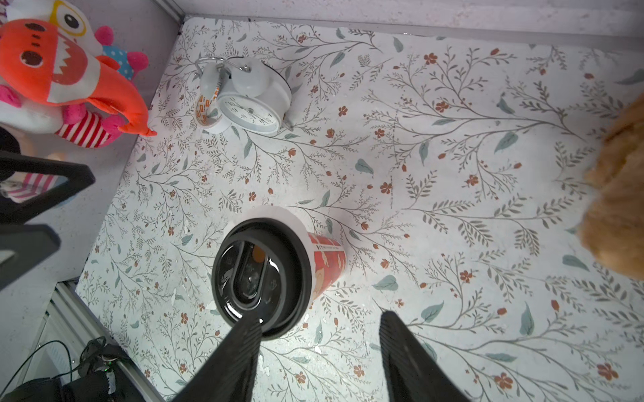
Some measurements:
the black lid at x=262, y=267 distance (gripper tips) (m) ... 0.091
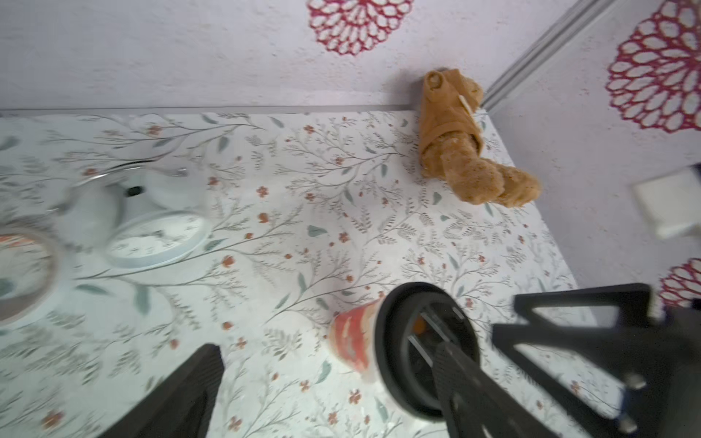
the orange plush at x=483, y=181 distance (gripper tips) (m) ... 0.359
